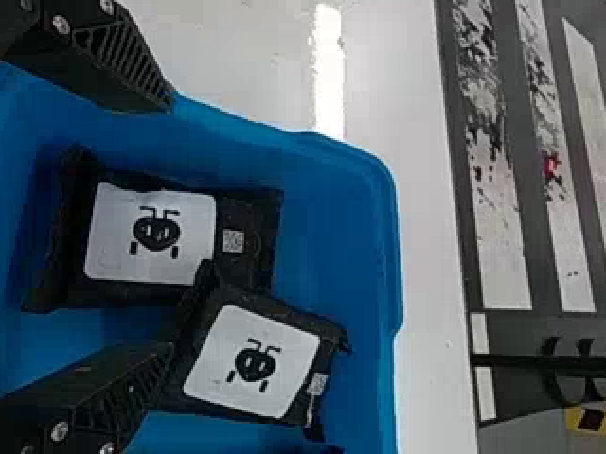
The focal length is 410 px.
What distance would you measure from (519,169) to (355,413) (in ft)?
7.350

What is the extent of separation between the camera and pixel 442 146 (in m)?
0.468

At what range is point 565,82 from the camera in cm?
280.2

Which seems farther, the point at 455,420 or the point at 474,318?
the point at 474,318

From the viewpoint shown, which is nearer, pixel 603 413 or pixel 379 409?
pixel 379 409

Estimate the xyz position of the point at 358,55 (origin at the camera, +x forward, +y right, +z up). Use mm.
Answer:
(418, 58, 176)

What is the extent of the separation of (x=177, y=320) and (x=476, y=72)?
228.2 centimetres

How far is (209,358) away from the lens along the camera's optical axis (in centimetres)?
23.0

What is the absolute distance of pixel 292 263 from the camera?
0.314 metres

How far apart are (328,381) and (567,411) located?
2.173 metres

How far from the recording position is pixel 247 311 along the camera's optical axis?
0.236m

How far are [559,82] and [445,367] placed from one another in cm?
308.4

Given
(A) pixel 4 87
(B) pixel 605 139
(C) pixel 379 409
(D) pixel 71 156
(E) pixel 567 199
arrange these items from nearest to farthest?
1. (A) pixel 4 87
2. (D) pixel 71 156
3. (C) pixel 379 409
4. (E) pixel 567 199
5. (B) pixel 605 139

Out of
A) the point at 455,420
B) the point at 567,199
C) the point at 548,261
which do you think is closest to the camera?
the point at 455,420

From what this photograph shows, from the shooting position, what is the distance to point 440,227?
17.06 inches

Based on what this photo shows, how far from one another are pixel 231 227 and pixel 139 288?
6.3 centimetres

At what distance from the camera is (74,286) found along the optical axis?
219 mm

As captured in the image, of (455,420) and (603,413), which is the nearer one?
(455,420)

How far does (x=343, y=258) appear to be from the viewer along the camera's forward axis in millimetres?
300

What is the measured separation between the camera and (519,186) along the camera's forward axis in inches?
83.21

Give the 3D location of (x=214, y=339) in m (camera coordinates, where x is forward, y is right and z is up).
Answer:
(0.230, -0.048, -0.062)

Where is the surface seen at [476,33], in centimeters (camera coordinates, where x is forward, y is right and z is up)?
(219.4, 95.1, 106.6)

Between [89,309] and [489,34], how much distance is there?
8.613 ft
